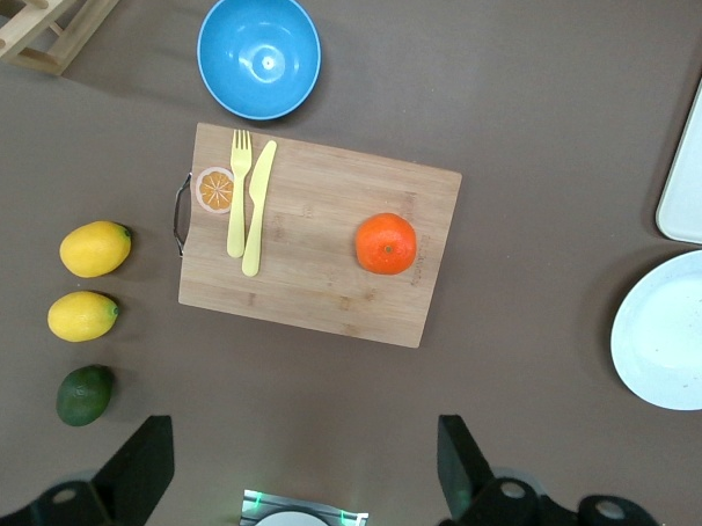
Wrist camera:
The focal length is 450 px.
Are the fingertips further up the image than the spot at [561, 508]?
yes
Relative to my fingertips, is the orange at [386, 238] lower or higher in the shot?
higher
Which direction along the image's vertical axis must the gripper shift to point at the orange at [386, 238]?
up
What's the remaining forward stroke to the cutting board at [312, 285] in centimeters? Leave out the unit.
42
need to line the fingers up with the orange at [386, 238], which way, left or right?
right
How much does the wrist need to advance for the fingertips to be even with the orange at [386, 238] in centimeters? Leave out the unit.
35
